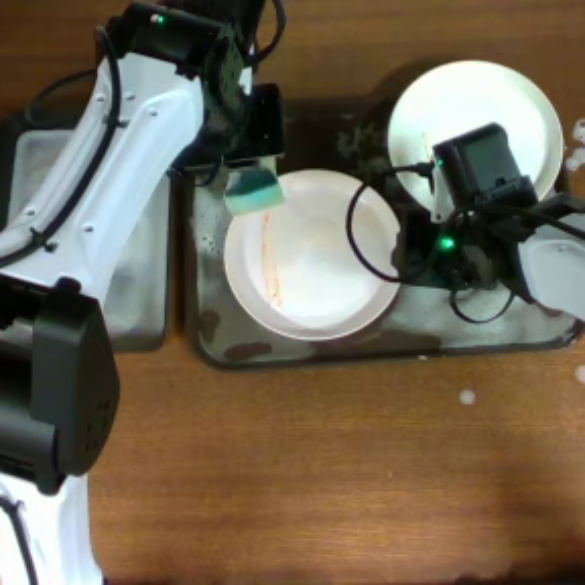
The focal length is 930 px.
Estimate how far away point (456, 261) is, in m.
0.808
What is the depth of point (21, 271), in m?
0.492
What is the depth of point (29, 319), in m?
0.523
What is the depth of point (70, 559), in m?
0.625
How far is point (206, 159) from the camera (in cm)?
78.1
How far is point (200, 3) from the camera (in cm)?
67.7
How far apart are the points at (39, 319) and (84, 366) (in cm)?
3.5
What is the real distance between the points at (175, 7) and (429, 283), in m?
0.339
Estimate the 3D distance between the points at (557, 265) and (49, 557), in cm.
38.4
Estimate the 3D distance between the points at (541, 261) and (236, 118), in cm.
26.0
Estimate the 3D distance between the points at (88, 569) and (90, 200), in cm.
30.1
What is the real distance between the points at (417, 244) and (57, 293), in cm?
42.2
